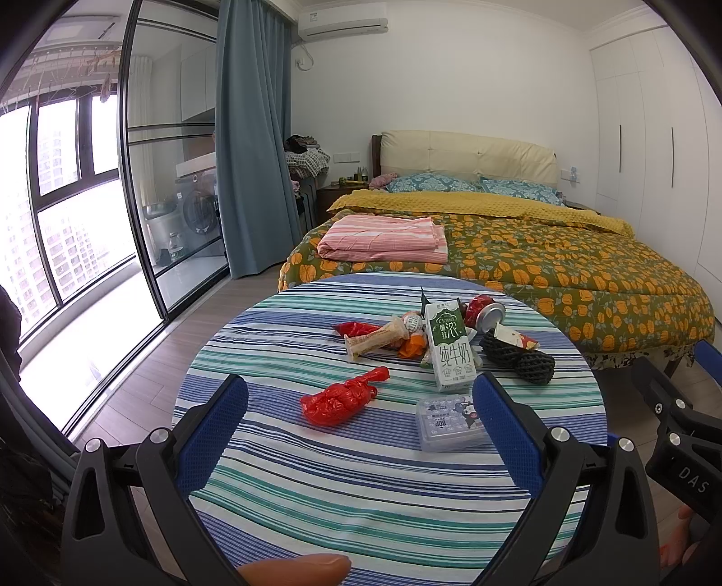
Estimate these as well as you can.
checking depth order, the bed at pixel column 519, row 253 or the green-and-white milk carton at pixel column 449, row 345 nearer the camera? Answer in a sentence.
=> That's the green-and-white milk carton.
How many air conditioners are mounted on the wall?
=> Just one
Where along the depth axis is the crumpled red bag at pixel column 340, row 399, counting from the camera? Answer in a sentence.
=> It's about 30.7 centimetres away.
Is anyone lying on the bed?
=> No, nobody is lying on the bed.
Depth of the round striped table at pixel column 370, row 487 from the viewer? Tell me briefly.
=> About 23.4 centimetres.
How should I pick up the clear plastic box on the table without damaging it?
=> Grip it gently by its opposite sides, since thin plastic can crack or bend if squeezed hard.
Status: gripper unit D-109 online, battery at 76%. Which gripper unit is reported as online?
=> The gripper unit reported online is D-109.
